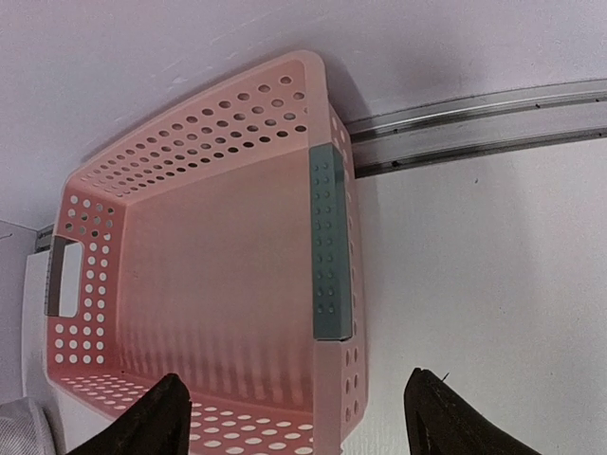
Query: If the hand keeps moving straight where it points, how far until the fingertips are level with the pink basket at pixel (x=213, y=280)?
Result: About 14.3 cm.
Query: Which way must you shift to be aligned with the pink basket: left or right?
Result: Left.
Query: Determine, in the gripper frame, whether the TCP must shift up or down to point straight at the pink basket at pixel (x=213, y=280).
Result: Down.
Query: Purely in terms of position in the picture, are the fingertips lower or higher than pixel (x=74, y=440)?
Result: Higher.
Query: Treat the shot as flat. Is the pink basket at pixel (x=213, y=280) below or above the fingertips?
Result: Above.
